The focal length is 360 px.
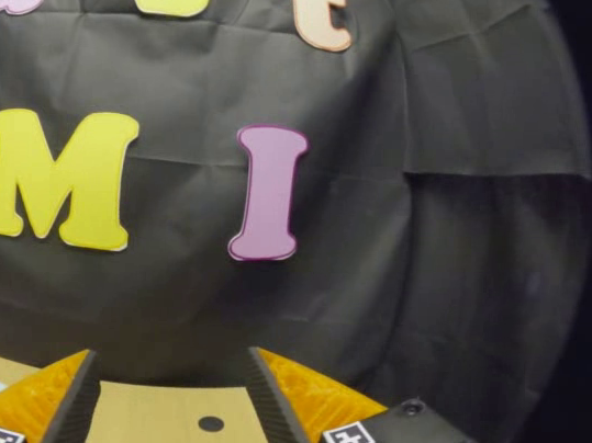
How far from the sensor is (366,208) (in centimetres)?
91.1

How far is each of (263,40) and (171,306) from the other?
2.388 ft

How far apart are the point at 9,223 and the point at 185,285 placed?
419mm

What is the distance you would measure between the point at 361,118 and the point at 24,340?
1.04 m

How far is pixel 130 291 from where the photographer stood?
2.218 ft

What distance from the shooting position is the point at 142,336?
0.70 meters

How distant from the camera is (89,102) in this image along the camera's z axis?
0.63 m

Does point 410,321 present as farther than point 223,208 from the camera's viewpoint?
Yes

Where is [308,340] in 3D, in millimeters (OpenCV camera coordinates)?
(47, 327, 856)

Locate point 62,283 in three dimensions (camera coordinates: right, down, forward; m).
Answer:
(-0.480, 0.153, 0.630)

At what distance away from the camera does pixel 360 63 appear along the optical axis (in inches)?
34.20

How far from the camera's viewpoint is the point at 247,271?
77.8 centimetres

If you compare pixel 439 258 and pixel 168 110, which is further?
pixel 439 258

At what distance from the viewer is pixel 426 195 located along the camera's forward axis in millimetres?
978

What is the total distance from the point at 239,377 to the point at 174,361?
17.4 centimetres

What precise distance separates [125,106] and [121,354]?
630 millimetres

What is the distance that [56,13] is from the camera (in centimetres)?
58.0

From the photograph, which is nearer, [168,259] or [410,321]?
[168,259]

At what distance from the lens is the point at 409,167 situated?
981mm

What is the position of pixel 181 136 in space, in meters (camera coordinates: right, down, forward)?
(-0.226, -0.202, 0.697)

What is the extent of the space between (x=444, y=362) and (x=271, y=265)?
57.6 cm
